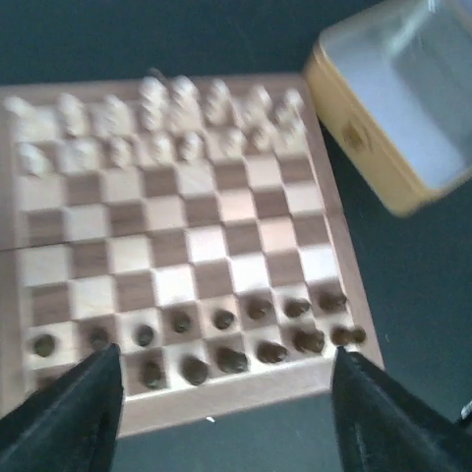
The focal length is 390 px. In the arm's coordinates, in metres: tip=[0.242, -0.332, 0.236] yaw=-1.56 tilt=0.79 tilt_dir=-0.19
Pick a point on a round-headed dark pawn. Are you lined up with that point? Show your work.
Round-headed dark pawn: at (193, 368)
Spot straight below the gripper: (175, 369)
Offset right in the image ≈ 0.012 m
Offset up in the image ≈ 0.001 m
Image right, in the arm's axes = (cos(yaw), sin(yaw)) = (cos(-1.56), sin(-1.56)) = (0.011, -1.000)
Image up, in the arm's axes = (-sin(yaw), cos(yaw)) = (1.000, 0.011)
Move = offset right × image right + offset up × image up = 0.012 × (0.011, -1.000) + 0.001 × (1.000, 0.011) = (0.001, -0.012) m
New position = tip + move = (0.242, -0.332) + (0.001, -0.012) = (0.243, -0.344) m
Length of the move = √(0.001² + (-0.012)²) = 0.012 m
Lined up (within 0.02 m)? 0.012 < 0.02, so yes
